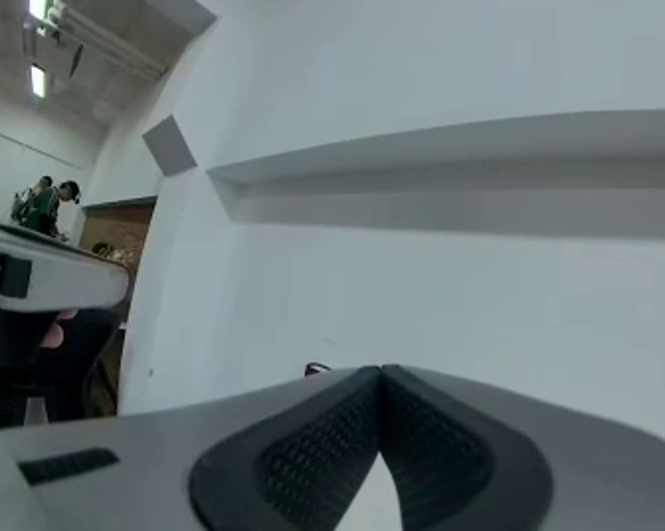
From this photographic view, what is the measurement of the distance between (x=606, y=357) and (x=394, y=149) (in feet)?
1.697

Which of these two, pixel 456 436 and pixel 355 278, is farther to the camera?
pixel 355 278

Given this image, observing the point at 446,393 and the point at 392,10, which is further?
the point at 392,10

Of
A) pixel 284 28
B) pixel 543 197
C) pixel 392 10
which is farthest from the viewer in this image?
pixel 284 28

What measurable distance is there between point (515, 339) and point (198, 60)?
121.3 centimetres

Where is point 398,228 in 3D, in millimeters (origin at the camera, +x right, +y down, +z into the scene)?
(141, -77, 624)

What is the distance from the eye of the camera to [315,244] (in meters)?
0.777

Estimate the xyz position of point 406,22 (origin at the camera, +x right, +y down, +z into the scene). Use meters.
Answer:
(0.148, -0.521, 0.504)

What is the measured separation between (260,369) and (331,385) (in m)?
0.811

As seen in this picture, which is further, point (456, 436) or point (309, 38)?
point (309, 38)

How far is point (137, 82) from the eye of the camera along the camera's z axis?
2881mm

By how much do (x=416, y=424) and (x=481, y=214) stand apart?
0.511m

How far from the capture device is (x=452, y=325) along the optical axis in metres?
0.522

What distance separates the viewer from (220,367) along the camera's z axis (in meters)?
0.968

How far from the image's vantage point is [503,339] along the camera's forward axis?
45.9 centimetres

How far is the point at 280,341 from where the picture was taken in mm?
806

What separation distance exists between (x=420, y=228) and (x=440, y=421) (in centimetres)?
54.8

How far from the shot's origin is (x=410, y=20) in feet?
1.637

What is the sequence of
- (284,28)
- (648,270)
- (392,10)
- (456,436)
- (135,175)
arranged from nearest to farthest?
(456,436) → (648,270) → (392,10) → (284,28) → (135,175)

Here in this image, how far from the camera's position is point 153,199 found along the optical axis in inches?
60.37

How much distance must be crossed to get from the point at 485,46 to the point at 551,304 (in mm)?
452

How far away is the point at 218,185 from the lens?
1007 mm

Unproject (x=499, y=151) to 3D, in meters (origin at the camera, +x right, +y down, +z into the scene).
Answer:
(0.287, -0.193, 0.440)
